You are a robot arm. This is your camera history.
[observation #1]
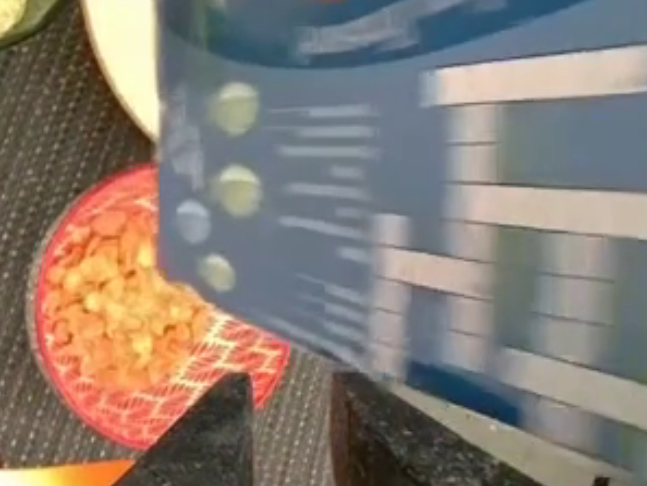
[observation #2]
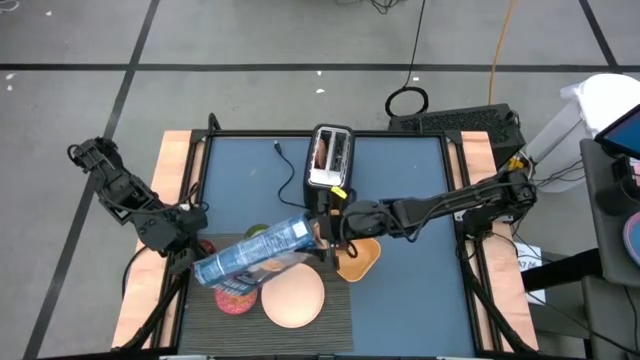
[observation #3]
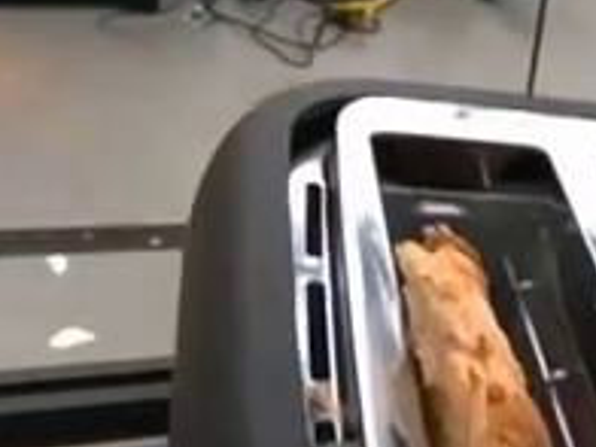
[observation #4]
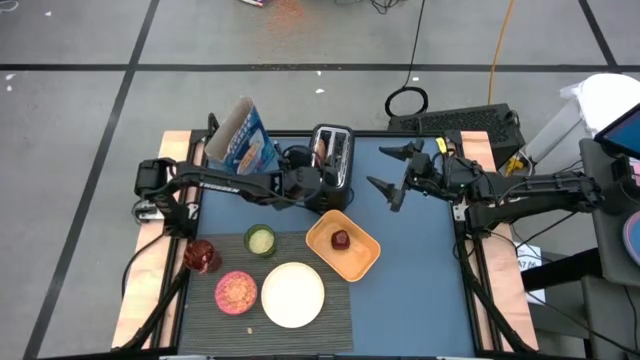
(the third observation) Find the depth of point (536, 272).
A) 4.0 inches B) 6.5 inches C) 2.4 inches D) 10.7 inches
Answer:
B) 6.5 inches
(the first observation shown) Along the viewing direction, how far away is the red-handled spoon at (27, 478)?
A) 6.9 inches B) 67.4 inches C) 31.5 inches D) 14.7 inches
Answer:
A) 6.9 inches
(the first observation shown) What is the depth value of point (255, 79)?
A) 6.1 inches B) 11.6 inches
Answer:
A) 6.1 inches
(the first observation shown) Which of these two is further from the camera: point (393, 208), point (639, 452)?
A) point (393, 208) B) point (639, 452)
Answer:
A) point (393, 208)
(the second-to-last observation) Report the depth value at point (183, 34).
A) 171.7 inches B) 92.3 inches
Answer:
B) 92.3 inches
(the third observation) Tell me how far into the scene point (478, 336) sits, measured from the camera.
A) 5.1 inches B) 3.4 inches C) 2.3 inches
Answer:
A) 5.1 inches
